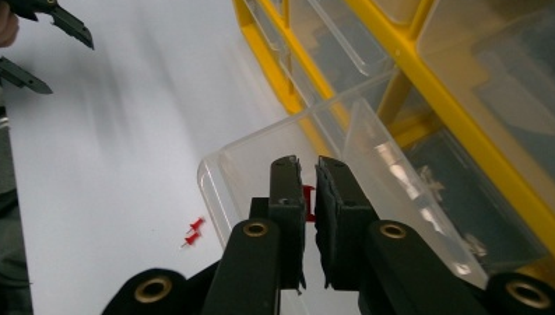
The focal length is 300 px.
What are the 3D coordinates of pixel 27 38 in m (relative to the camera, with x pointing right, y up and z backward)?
(-0.369, 0.175, -0.445)

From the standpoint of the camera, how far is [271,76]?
14.01 inches

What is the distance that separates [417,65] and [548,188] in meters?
0.060

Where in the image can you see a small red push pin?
(309, 200)

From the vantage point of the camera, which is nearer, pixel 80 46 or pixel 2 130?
pixel 80 46

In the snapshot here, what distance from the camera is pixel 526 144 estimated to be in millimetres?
96

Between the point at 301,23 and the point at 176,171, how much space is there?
211 millimetres

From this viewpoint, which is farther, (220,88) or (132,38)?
(132,38)

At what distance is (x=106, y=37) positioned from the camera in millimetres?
435

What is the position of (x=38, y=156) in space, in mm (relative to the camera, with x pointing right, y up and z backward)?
(-289, 2, -363)

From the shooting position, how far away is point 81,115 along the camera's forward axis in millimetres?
383

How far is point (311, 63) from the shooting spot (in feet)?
0.786

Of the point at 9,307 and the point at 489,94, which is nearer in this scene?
the point at 489,94

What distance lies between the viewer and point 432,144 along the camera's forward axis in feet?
0.711

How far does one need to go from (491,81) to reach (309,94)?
164mm

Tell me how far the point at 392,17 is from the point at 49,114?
0.430 metres

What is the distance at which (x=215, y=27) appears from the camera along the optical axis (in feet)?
1.404

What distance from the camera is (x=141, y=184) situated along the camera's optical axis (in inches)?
13.35
